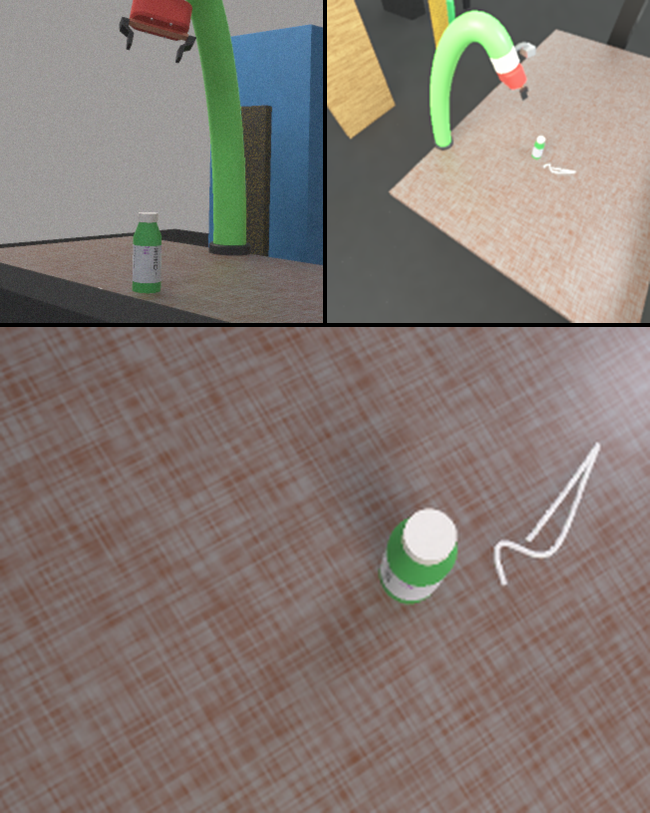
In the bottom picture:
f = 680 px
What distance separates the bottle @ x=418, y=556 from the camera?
It's about 382 mm away.
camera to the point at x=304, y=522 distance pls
It's about 509 mm away.
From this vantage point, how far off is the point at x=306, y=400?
Around 528 mm.
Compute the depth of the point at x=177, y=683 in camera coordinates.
Looks like 488 mm.
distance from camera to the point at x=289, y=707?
About 483 mm.
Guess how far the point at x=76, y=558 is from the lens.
About 506 mm from the camera.
